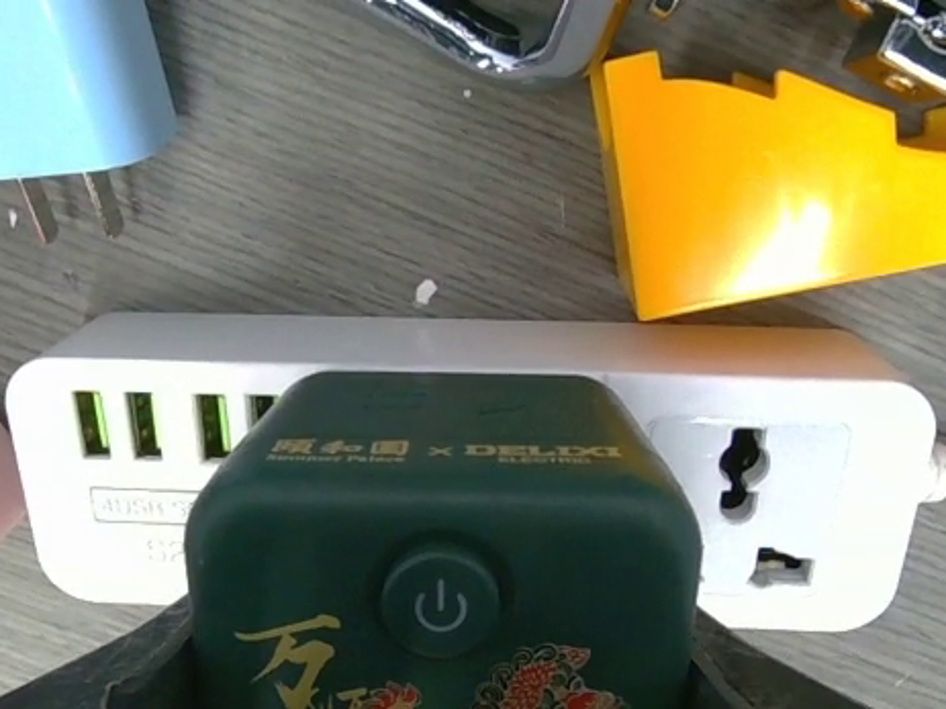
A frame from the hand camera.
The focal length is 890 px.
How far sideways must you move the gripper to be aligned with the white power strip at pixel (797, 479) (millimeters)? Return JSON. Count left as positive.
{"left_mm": -60}
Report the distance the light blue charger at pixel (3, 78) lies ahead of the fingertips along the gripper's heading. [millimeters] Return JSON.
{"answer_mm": 47}
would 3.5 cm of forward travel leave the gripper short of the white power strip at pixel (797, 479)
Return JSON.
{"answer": false}
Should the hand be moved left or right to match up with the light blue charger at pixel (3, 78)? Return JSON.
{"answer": "left"}
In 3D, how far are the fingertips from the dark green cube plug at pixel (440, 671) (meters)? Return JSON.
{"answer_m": 0.053}
